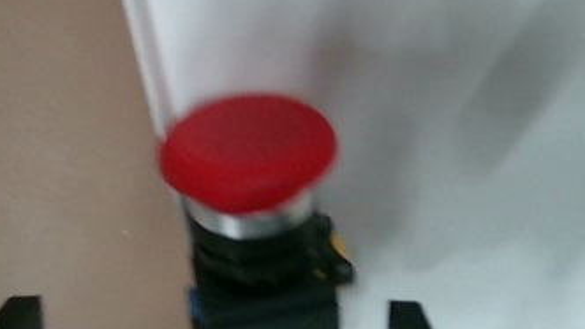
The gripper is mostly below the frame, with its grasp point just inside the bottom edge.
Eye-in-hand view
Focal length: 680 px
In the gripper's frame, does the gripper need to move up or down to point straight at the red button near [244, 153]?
It's up.
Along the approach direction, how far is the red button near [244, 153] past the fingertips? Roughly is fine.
About 3 in, forward only.
